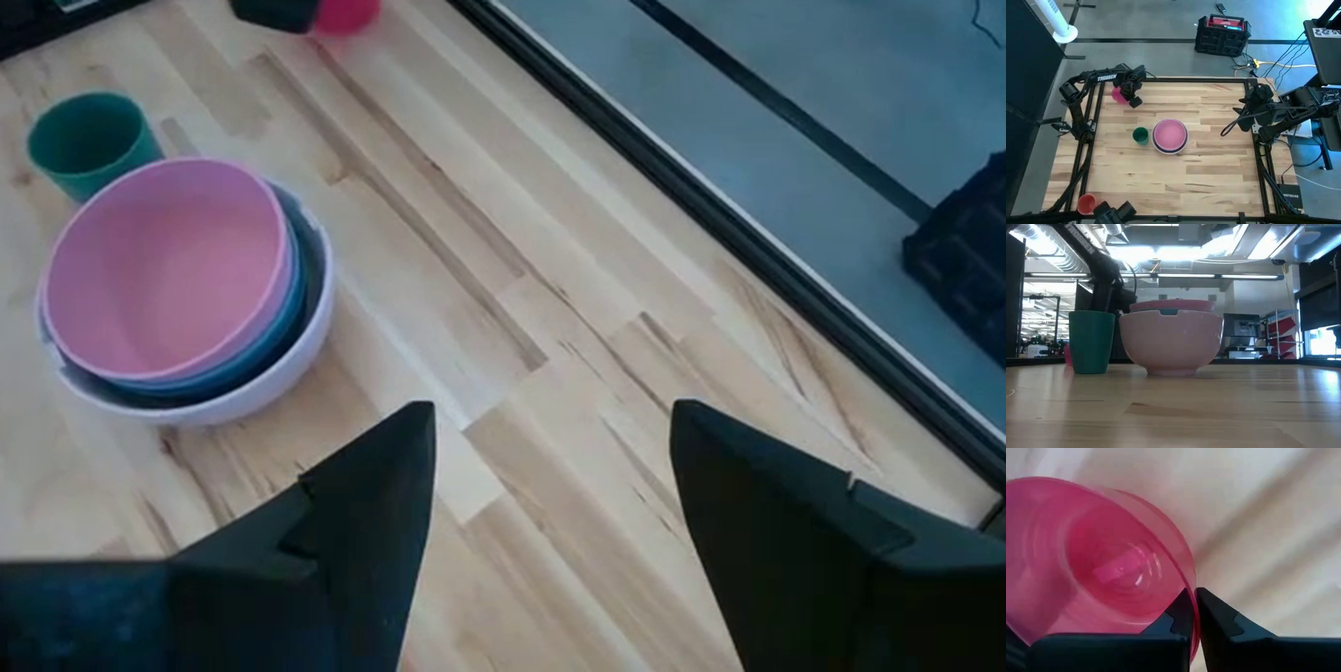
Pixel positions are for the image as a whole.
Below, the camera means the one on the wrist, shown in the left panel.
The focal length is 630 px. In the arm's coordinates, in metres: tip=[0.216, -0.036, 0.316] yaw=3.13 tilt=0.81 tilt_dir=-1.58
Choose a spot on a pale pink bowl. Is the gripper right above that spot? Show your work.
Pale pink bowl: at (175, 276)
Spot straight below the gripper: (518, 576)
Error right in the picture ≈ -0.240 m
Error up in the picture ≈ 0.191 m
Picture right, in the arm's axes = (cos(yaw), sin(yaw)) = (cos(3.13), sin(3.13)) = (-1.000, 0.012)
Picture up, in the arm's axes = (-sin(yaw), cos(yaw)) = (-0.012, -1.000)
Move = error right · picture right + error up · picture up = -0.240 · (-1.000, 0.012) + 0.191 · (-0.012, -1.000) = (0.238, -0.194) m
New position = tip + move = (0.216, -0.036) + (0.238, -0.194) = (0.454, -0.230) m
Distance to move = √(0.238² + (-0.194)²) = 0.307 m
Lined up (within 0.02 m)? 0.307 ≥ 0.02, so no
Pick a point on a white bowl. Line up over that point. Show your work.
White bowl: at (281, 353)
Spot straight below the gripper: (518, 576)
Error right in the picture ≈ -0.148 m
Error up in the picture ≈ 0.123 m
Picture right, in the arm's axes = (cos(yaw), sin(yaw)) = (cos(3.13), sin(3.13)) = (-1.000, 0.012)
Picture up, in the arm's axes = (-sin(yaw), cos(yaw)) = (-0.012, -1.000)
Move = error right · picture right + error up · picture up = -0.148 · (-1.000, 0.012) + 0.123 · (-0.012, -1.000) = (0.147, -0.125) m
New position = tip + move = (0.216, -0.036) + (0.147, -0.125) = (0.363, -0.161) m
Distance to move = √(0.147² + (-0.125)²) = 0.193 m
Lined up already (within 0.02 m)? 0.193 ≥ 0.02, so no
